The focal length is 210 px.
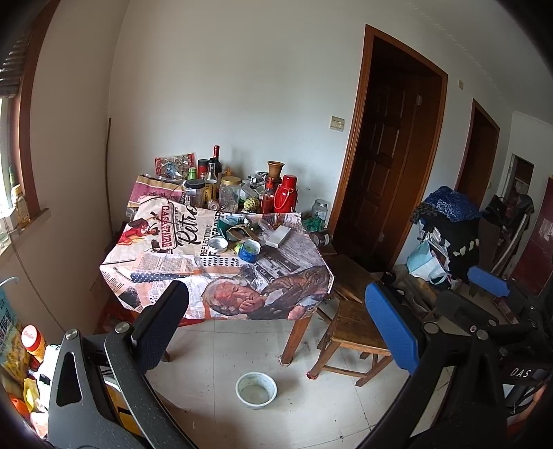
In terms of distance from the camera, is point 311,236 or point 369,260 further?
point 369,260

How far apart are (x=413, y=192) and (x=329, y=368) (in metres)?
1.508

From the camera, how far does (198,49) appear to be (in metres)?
0.800

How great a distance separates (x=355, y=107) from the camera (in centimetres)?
110.6

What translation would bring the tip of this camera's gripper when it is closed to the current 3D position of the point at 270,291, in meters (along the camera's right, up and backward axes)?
(-0.018, -0.172, -0.493)

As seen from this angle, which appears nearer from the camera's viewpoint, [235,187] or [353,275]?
[235,187]

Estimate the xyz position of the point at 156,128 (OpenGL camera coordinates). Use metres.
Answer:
(-0.674, 0.530, -0.969)

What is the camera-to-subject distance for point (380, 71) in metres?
1.577

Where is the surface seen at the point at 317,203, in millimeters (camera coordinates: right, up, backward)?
(257, 126, -1335)

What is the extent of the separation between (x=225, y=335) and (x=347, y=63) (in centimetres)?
177.9

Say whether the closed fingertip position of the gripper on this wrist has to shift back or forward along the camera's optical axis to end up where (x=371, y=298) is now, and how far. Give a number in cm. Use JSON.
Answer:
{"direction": "back", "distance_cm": 2.9}

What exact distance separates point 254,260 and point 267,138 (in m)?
0.752

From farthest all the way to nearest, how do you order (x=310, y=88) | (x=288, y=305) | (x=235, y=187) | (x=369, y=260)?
(x=369, y=260) > (x=310, y=88) > (x=235, y=187) > (x=288, y=305)

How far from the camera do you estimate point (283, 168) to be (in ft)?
4.049

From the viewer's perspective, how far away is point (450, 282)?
3.751ft

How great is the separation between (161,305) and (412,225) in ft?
6.476

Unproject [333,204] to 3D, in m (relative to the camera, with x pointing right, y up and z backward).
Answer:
(0.384, 0.127, -1.406)

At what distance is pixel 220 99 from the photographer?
976 mm

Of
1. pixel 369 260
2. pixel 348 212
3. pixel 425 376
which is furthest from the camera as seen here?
pixel 348 212

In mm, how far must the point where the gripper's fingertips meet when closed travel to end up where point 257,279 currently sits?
493

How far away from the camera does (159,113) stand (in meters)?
0.935

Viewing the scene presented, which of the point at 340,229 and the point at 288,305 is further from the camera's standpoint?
the point at 340,229

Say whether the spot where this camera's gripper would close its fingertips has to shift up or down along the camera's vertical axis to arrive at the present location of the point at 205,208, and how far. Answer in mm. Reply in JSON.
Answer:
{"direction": "up", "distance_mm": 100}

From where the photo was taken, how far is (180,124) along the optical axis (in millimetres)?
994

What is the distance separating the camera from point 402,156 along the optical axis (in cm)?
161.2

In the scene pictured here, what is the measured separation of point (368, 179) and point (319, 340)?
1.602m

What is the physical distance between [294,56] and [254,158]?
65.4 cm
